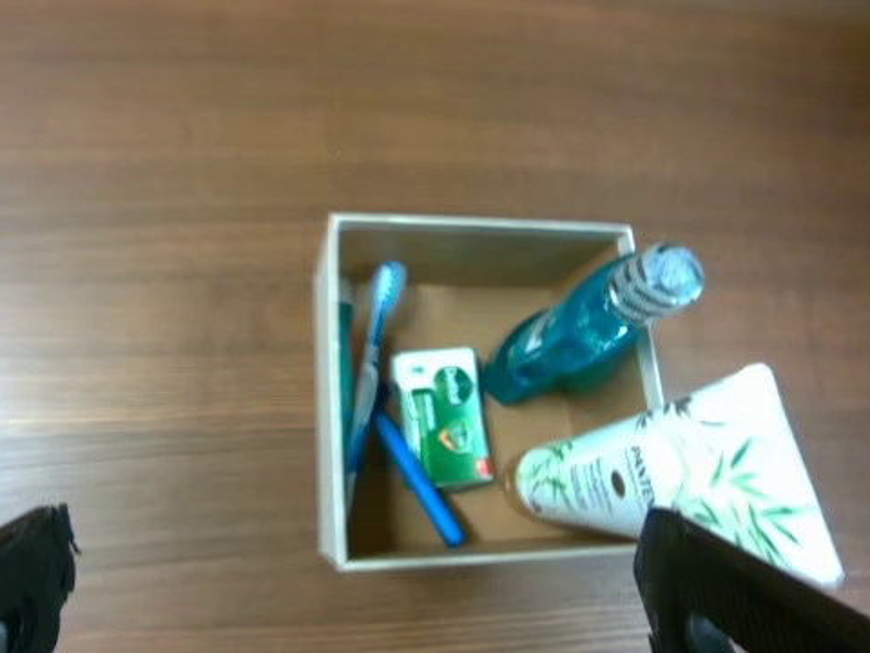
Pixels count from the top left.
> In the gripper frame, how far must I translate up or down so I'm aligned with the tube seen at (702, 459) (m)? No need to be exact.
The TCP, moving up or down in the tool frame to center on the tube seen at (702, 459), needs to go 0.08 m down.
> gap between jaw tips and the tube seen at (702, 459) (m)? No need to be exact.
0.20 m in a straight line.
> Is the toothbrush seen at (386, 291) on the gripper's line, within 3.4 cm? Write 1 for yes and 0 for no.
0
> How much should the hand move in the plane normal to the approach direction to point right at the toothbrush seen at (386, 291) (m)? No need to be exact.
Move the gripper 0.02 m right and 0.08 m down.
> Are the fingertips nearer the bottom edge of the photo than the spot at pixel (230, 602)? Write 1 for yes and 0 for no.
0.
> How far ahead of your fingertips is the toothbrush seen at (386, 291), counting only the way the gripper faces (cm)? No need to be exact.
Close to 29 cm.
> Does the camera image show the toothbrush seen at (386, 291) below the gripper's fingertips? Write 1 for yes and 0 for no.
0.
